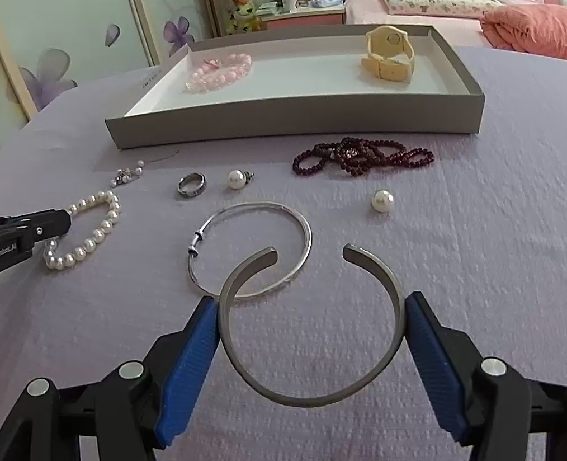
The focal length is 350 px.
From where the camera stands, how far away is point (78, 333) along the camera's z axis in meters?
0.17

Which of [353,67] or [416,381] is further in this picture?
[353,67]

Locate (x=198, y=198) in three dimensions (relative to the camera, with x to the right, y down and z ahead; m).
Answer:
(-0.059, -0.022, 0.234)

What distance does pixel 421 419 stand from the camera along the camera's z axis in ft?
0.39

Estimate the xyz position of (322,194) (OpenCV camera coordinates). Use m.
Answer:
(0.025, -0.022, 0.215)

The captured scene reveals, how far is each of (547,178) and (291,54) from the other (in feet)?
1.06

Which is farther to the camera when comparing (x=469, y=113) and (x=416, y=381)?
(x=469, y=113)

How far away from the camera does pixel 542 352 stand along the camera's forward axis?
120 mm

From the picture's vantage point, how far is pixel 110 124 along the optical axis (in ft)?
0.93

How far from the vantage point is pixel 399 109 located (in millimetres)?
230

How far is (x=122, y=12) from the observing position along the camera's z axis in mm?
1147

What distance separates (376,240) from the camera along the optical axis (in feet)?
0.60

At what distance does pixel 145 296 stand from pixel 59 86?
3.640 ft

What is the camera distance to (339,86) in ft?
1.03

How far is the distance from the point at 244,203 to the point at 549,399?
0.19 meters

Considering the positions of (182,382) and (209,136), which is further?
(209,136)

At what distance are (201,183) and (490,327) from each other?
7.92 inches

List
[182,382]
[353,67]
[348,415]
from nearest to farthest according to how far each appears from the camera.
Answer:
1. [182,382]
2. [348,415]
3. [353,67]

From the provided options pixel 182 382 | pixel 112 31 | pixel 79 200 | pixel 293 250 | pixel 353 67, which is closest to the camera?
pixel 182 382

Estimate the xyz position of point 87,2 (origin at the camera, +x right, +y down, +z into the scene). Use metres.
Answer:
(-0.770, -0.838, 0.936)

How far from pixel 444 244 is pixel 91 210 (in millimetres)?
256

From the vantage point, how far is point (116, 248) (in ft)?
0.70

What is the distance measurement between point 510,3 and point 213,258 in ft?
7.18
